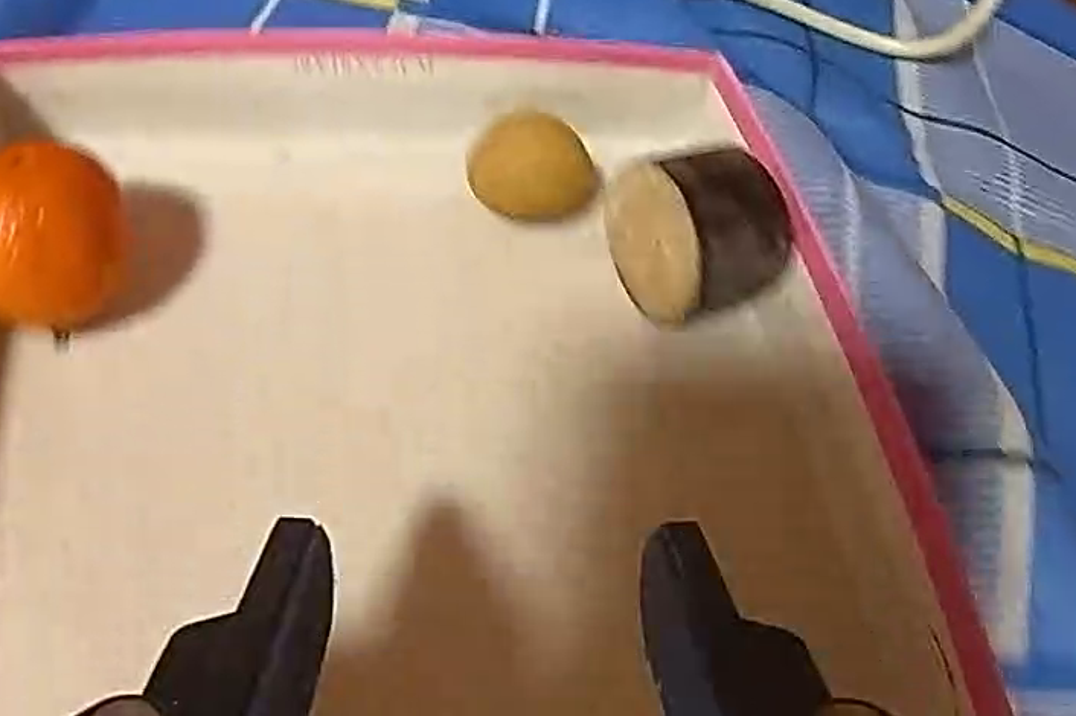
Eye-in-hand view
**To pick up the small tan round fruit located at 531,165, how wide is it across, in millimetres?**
29 millimetres

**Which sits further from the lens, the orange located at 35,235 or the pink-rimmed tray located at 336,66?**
the pink-rimmed tray

